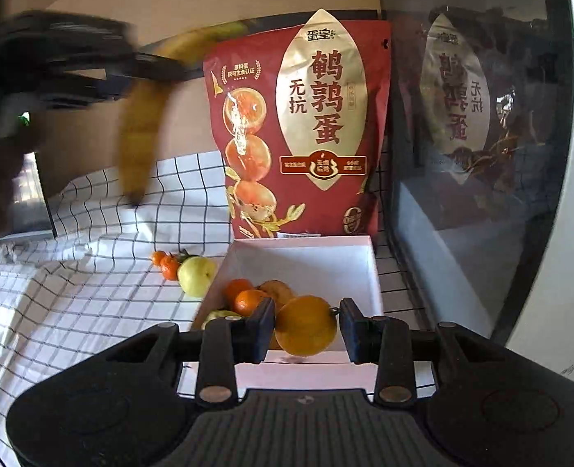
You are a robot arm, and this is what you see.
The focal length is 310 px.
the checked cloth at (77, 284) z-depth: 0.499 m.
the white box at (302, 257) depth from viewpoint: 0.425 m.
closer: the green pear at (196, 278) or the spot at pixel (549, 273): The spot at pixel (549, 273).
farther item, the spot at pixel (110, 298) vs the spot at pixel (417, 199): The spot at pixel (110, 298).
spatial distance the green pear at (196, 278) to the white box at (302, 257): 0.152 m.
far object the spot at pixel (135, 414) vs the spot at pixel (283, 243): The spot at pixel (283, 243).
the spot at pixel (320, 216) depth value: 0.431 m.
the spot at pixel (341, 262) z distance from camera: 0.418 m.
